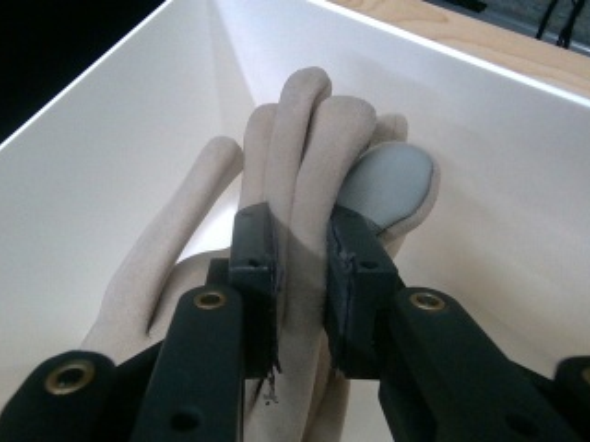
Of point 460,144 and point 187,78, nearest the camera position is point 460,144.
Checking point 306,214 against point 122,151, the one with less depth is point 306,214.
The depth of point 2,279 exceeds that of point 259,288 by 96 millimeters.
Relative to the camera, point 176,164 sits at a depth of 217 millimeters.
distance from point 460,144 to point 259,288 is roughly 96 millimeters
Between point 122,151 and point 176,164, the distance is 36 millimeters.
